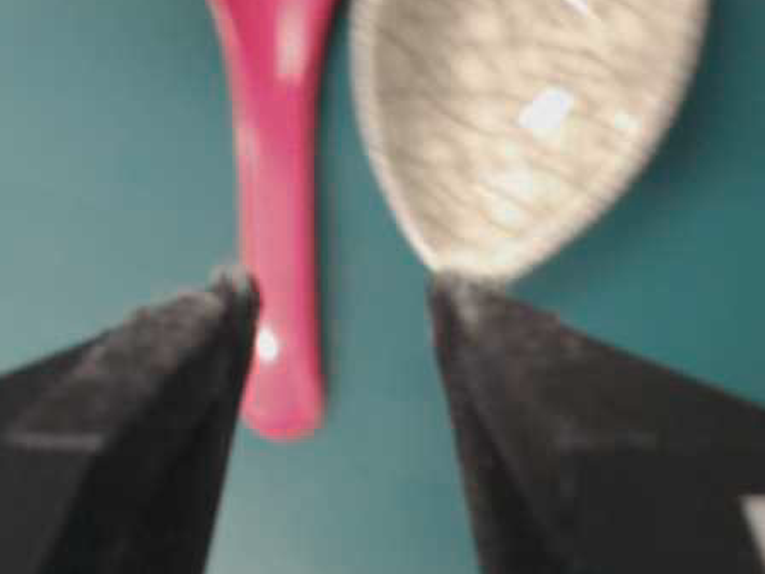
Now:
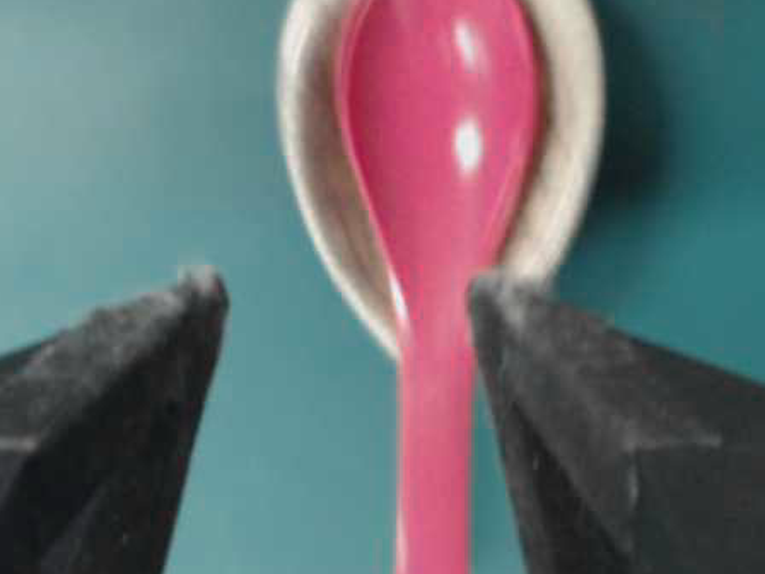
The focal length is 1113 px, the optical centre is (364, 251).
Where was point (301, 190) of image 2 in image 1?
[368, 70]
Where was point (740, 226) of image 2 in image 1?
[751, 203]
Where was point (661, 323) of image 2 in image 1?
[653, 275]
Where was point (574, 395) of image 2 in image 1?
on the gripper
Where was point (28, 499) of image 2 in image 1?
on the gripper
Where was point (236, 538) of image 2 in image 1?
hidden
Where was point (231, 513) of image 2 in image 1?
hidden
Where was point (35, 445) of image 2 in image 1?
on the gripper
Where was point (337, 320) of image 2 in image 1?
[346, 195]
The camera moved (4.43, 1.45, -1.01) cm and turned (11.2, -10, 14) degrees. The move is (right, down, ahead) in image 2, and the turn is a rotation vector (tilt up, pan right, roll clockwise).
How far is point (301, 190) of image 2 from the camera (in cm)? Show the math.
Same point in image 1: (368, 70)
Lens distortion: small
With the camera's turn undone = (368, 70) rotated by (-11.2, 10, -14) degrees = (544, 267)
Parallax in x = 544 - 301 = 243 px
Pixels from centre = 544 - 364 = 180 px
Depth = (focal length * move right - pixels from centre * move ahead) / parallax = (1113 * 4.43 - 180 * (-1.01)) / 243 = (4930.59 - (-181.8)) / 243 = 5112.39 / 243 = 21.0 cm
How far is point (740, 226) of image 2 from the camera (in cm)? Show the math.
Same point in image 1: (751, 203)
Lens distortion: small
With the camera's turn undone = (751, 203) rotated by (-11.2, 10, -14) degrees = (987, 299)
Parallax in x = 987 - 740 = 247 px
Pixels from centre = 987 - 364 = 623 px
Depth = (focal length * move right - pixels from centre * move ahead) / parallax = (1113 * 4.43 - 623 * (-1.01)) / 247 = (4930.59 - (-629.23)) / 247 = 5559.82 / 247 = 22.5 cm
